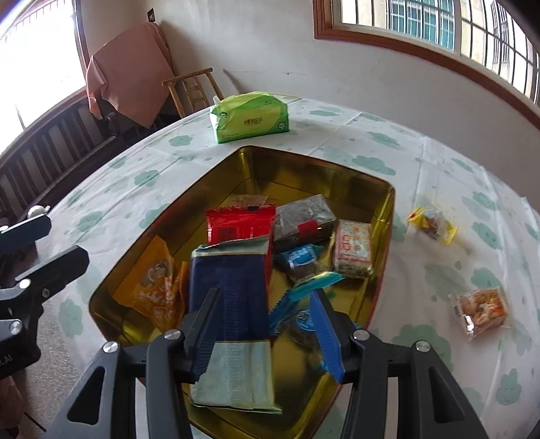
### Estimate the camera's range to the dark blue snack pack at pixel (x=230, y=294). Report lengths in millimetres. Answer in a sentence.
The z-distance from the camera to the dark blue snack pack at pixel (x=230, y=294) is 132 mm.

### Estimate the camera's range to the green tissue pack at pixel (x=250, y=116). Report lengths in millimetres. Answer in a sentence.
The z-distance from the camera to the green tissue pack at pixel (x=250, y=116) is 342 mm.

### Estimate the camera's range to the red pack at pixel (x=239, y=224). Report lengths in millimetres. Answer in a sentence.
The z-distance from the camera to the red pack at pixel (x=239, y=224) is 173 mm.

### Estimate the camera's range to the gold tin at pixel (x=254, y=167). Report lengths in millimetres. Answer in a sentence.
The z-distance from the camera to the gold tin at pixel (x=254, y=167) is 257 mm.

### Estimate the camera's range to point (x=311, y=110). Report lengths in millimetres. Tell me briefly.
The z-distance from the camera to point (x=311, y=110) is 471 mm.

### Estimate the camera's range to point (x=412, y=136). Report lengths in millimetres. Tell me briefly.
The z-distance from the camera to point (x=412, y=136) is 382 mm.

